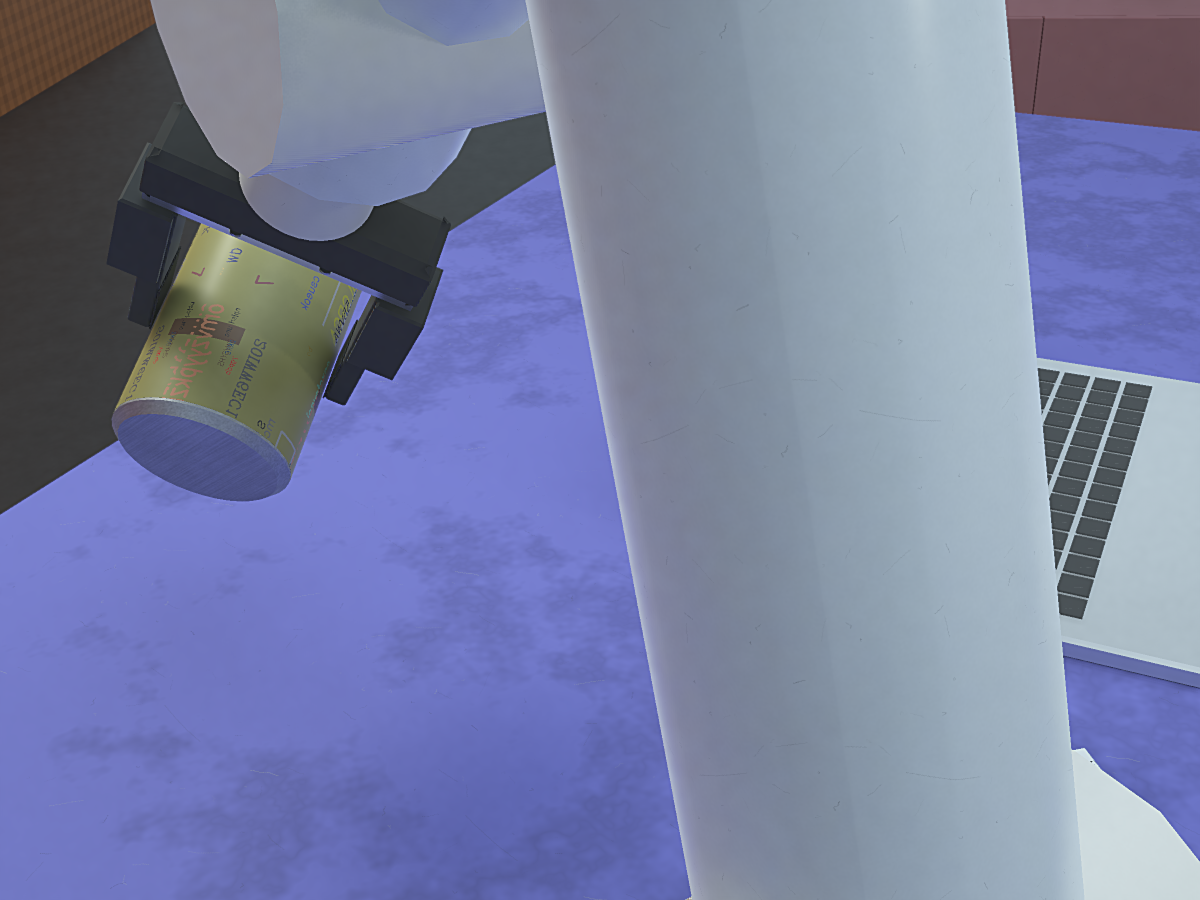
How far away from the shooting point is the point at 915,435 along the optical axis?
23.1 centimetres

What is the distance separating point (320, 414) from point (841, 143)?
2.464 feet

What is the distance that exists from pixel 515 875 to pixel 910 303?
0.416 m

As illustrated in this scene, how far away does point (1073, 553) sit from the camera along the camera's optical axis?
74.4 cm

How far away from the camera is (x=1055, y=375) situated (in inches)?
36.02

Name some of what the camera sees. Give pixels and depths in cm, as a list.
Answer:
- can (233, 370): 55.3 cm

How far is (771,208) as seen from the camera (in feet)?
0.720

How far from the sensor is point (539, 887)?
1.887 ft

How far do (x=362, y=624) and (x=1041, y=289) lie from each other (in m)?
0.599

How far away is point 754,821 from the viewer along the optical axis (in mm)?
262

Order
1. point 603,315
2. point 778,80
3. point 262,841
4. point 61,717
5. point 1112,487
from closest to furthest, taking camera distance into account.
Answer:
1. point 778,80
2. point 603,315
3. point 262,841
4. point 61,717
5. point 1112,487

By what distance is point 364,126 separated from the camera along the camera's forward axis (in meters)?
0.368

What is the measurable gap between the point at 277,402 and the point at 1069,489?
458 mm

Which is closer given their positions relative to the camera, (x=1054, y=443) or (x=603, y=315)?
(x=603, y=315)

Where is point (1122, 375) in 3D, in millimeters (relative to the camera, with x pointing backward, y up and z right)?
(-914, 48, 337)

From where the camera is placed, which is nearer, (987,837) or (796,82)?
(796,82)

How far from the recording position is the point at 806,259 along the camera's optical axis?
22.2 cm

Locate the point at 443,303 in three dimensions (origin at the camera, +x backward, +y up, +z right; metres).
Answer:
(-1.082, 0.112, -0.119)
